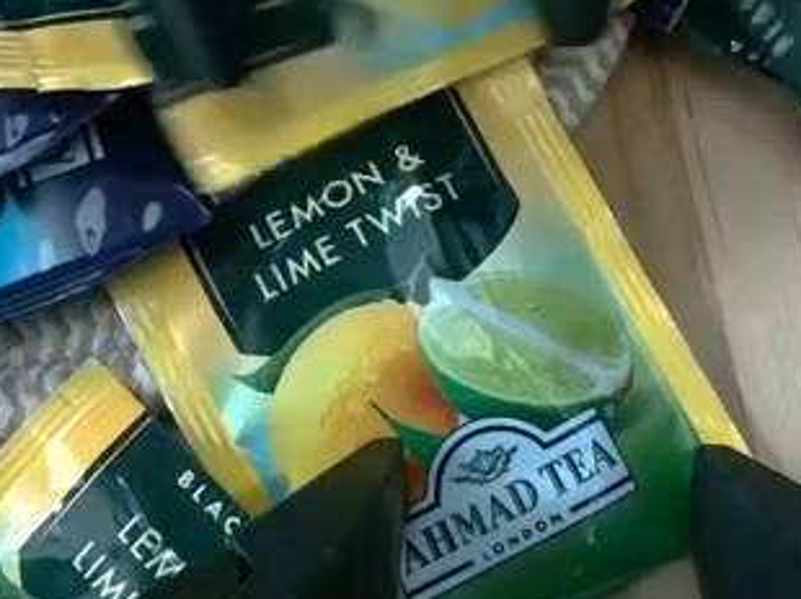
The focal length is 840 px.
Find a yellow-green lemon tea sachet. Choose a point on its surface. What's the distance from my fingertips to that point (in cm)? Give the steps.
Where the fingertips would meet: pixel (567, 490), depth ≈ 11.0 cm
Yellow-green lemon tea sachet: pixel (412, 298), depth ≈ 11.3 cm
Forward = object depth - fingertip depth = 11.3 - 11.0 = 0.3 cm
Right of the fingertips ≈ -2.1 cm
Down from the fingertips ≈ -2.5 cm
Distance = sqrt(forward^2 + right^2 + down^2) = sqrt(0.3^2 + (-2.1)^2 + (-2.5)^2) = 3.3 cm
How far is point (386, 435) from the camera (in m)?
0.110
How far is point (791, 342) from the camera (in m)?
0.117
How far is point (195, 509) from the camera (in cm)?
10.8
